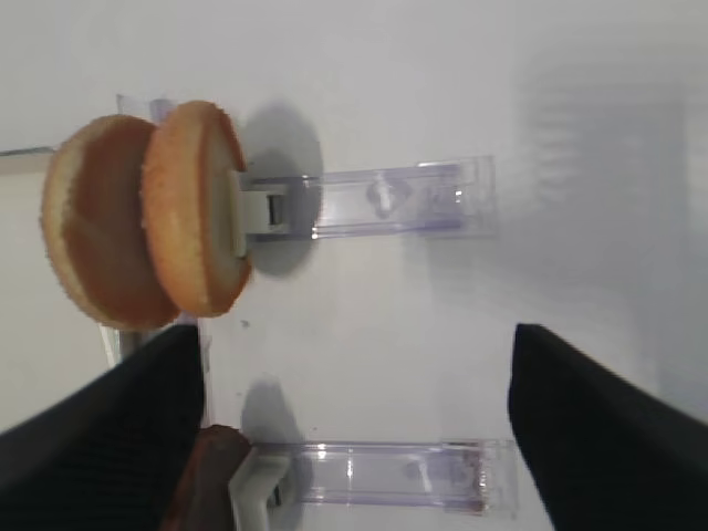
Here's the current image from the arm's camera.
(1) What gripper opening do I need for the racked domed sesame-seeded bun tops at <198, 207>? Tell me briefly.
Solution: I'd estimate 39 millimeters.
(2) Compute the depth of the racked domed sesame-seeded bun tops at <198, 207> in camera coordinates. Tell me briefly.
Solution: The racked domed sesame-seeded bun tops at <198, 207> sits about 195 millimeters away.
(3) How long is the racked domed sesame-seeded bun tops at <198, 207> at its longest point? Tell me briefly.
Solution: I'd put the racked domed sesame-seeded bun tops at <198, 207> at 84 millimeters.
